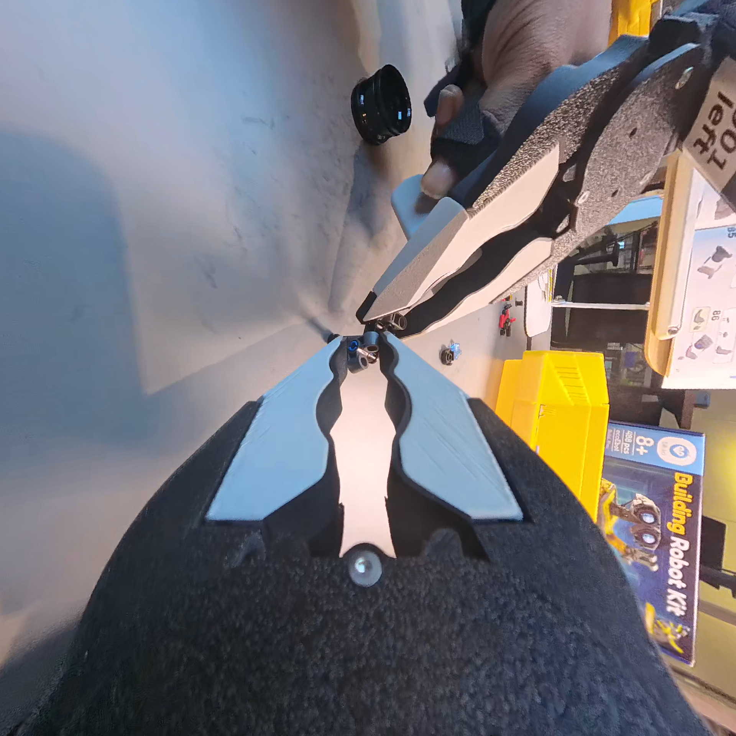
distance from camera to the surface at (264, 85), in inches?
The estimated depth of the surface at (264, 85) from the camera is 5.3 in.
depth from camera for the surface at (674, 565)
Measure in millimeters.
In camera coordinates, the surface at (674, 565) has a depth of 456 mm.
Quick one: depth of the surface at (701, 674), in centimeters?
The surface at (701, 674) has a depth from the camera of 326.6 cm.
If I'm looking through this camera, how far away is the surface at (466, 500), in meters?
The z-distance from the camera to the surface at (466, 500) is 0.066 m.
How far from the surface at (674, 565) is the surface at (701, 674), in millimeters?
The direct distance between the surface at (701, 674) and the surface at (674, 565) works out to 5104 mm.
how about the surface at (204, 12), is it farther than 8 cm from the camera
Yep
